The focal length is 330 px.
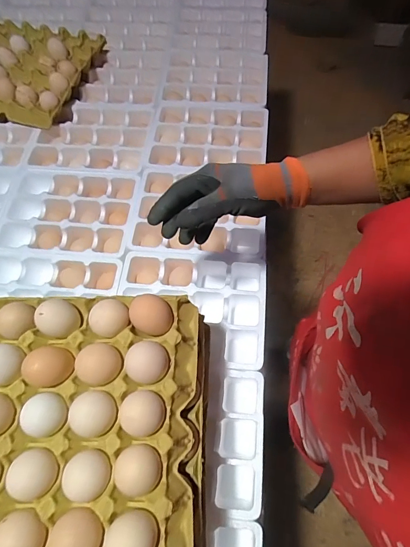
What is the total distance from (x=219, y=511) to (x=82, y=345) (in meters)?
0.28

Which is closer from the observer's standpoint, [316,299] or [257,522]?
[257,522]

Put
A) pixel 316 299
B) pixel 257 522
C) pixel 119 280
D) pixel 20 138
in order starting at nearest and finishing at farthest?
pixel 257 522 < pixel 119 280 < pixel 20 138 < pixel 316 299

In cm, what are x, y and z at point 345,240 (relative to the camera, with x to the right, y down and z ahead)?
(62.0, -14.5, 140.6)

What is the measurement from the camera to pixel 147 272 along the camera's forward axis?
626 mm

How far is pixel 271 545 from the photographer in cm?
105.4

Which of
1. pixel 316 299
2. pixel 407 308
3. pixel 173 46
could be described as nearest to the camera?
pixel 407 308

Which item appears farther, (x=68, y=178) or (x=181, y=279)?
(x=68, y=178)

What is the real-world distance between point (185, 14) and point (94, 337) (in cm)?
100.4

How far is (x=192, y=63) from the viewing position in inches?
32.73

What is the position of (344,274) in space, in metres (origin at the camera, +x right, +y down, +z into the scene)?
(0.138, 0.001, 0.313)

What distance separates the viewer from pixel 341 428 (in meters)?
0.28

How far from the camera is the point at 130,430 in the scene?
1.007ft

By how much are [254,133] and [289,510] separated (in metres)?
1.19

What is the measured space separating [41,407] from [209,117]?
0.67 meters

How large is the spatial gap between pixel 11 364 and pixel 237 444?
33.7 centimetres

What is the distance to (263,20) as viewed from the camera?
0.91m

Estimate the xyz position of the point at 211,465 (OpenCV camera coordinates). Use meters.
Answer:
(0.010, 0.260, 0.447)

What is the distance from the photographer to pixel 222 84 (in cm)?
79.3

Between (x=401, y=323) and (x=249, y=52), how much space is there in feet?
2.90

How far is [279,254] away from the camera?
4.955 ft

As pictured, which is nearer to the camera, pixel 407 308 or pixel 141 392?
pixel 407 308

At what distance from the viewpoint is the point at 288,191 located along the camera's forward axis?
1.137 ft
